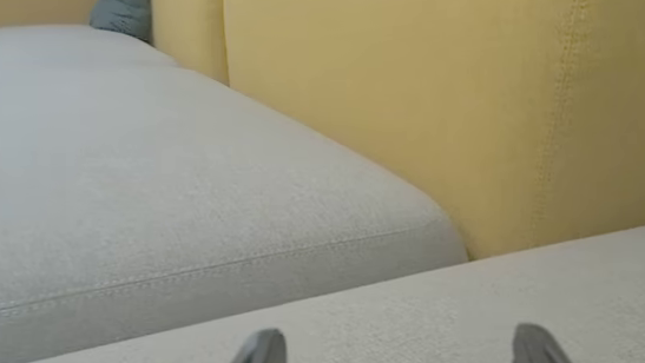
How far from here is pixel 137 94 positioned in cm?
104.0

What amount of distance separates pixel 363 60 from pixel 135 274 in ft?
1.69

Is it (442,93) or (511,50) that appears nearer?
(511,50)

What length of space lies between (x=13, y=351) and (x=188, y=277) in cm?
13.6

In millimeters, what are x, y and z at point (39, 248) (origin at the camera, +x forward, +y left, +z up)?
(487, 225, -55)

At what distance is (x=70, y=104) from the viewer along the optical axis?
3.146ft

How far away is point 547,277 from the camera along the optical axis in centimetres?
37.5

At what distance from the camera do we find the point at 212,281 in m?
0.49

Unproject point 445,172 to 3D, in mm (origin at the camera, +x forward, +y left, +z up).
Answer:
(701, -149, 11)

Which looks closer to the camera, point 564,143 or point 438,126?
point 564,143

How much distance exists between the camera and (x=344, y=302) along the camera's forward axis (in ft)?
1.19

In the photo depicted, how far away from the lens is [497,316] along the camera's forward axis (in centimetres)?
31.9

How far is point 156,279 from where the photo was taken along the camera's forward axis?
0.48m

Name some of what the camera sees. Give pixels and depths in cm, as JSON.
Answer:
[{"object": "yellow backrest", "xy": [492, 47], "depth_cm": 61.9}]

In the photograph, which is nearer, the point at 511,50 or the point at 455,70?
the point at 511,50

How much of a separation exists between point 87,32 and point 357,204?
188.7cm

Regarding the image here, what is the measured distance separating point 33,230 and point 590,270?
44.4cm

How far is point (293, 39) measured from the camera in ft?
3.69
